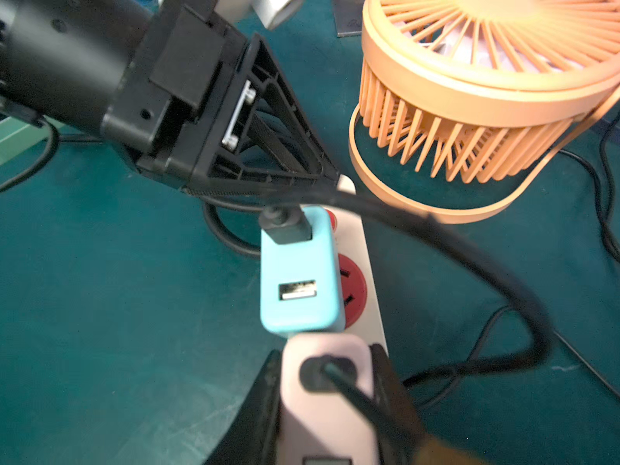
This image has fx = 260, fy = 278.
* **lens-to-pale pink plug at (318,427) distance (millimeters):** 66
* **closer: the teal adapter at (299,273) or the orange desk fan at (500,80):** teal adapter
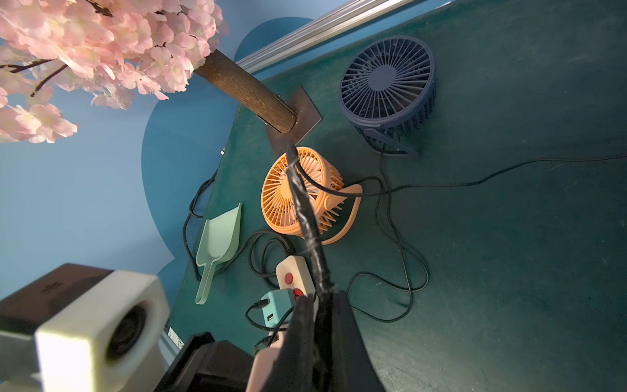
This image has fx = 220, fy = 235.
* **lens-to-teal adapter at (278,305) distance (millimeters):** 310
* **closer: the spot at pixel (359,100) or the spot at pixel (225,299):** spot at pixel (359,100)
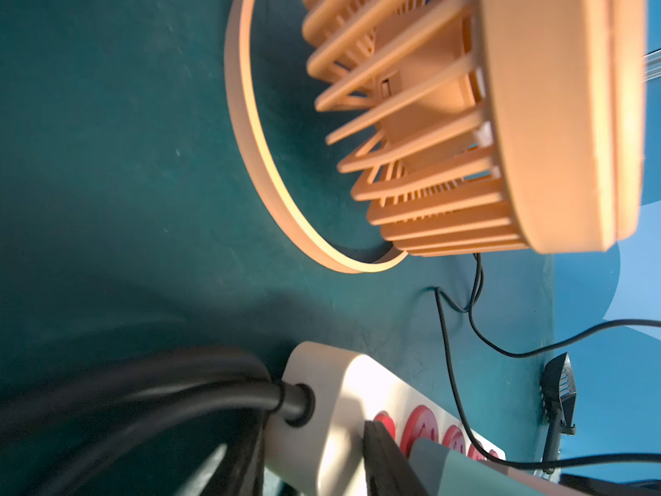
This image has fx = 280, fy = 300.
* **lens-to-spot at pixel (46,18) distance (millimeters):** 67
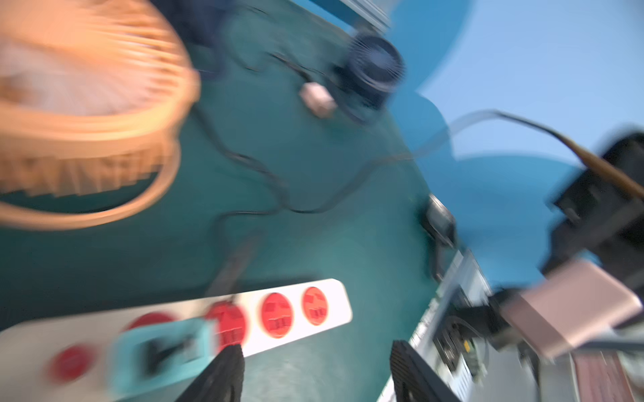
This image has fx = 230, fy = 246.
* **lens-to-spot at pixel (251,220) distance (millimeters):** 245
